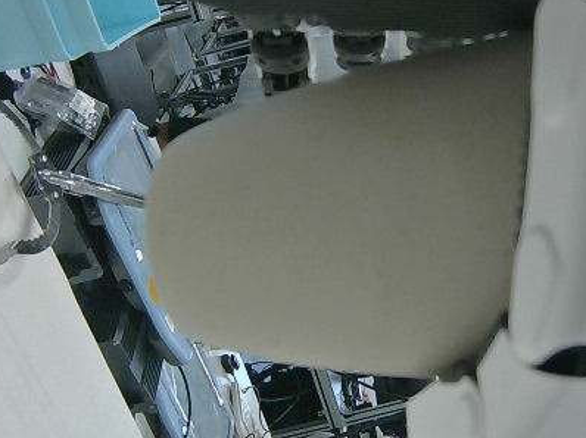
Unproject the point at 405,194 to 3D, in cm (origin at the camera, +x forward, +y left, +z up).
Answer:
(10.0, -1.7, 0.4)

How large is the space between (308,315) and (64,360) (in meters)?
0.573

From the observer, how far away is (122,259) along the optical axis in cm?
80.0

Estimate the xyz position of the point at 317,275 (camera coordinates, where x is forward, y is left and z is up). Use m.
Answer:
(0.109, -0.004, -0.009)

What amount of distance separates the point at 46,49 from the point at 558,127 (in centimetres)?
57.2

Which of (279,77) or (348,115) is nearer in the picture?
(348,115)

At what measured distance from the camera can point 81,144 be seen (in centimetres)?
84.5

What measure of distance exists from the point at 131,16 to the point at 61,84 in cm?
16.9

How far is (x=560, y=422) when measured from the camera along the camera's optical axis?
89 mm

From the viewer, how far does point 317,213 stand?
107 mm

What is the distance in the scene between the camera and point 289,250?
111 mm

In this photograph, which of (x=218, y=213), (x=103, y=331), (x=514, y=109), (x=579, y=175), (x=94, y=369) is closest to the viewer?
(x=579, y=175)

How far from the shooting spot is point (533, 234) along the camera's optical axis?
80 mm

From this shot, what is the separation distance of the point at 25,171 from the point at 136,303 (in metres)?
0.201

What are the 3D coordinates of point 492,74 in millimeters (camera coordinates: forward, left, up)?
(99, -30, 22)

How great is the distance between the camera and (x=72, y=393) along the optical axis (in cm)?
63.9

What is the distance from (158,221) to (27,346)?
1.671 ft

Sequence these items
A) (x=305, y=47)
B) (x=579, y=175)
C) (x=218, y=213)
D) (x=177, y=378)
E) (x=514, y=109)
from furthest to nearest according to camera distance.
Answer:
(x=177, y=378) > (x=305, y=47) > (x=218, y=213) > (x=514, y=109) > (x=579, y=175)

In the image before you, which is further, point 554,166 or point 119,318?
point 119,318

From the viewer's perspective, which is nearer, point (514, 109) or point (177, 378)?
point (514, 109)

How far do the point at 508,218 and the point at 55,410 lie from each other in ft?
1.905

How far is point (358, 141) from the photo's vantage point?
0.106 m

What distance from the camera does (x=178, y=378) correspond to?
102.1 cm
